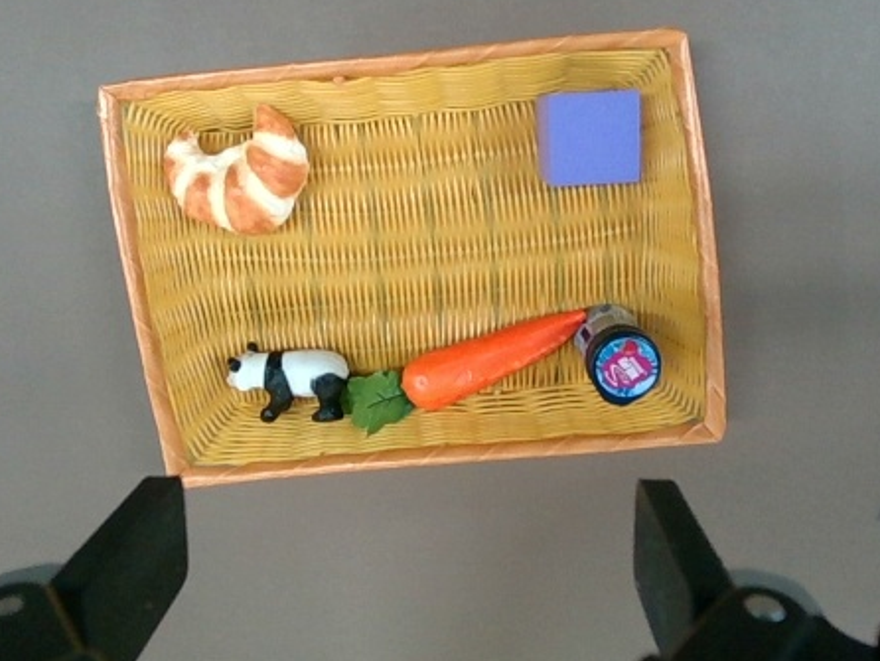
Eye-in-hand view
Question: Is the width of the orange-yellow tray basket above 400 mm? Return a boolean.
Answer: False

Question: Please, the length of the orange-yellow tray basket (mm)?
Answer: I'd say 397 mm.

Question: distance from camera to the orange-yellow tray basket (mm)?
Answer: Looks like 525 mm.

